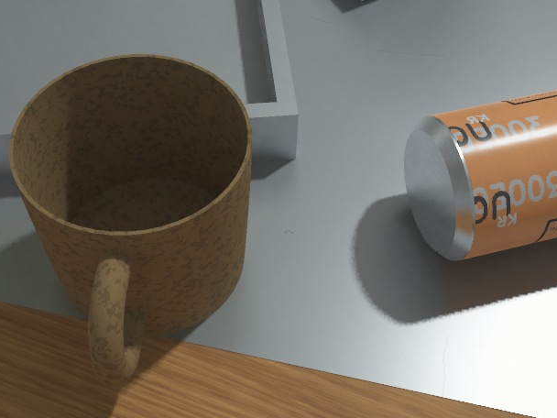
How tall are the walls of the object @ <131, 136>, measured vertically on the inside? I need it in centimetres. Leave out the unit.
6
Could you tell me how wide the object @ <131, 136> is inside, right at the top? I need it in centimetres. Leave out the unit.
7
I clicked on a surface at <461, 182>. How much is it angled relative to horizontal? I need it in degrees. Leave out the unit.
55
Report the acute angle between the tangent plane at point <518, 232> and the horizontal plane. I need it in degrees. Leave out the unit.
85
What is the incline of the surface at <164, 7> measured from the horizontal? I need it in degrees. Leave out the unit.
0
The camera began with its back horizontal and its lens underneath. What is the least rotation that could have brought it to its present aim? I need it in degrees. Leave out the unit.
37
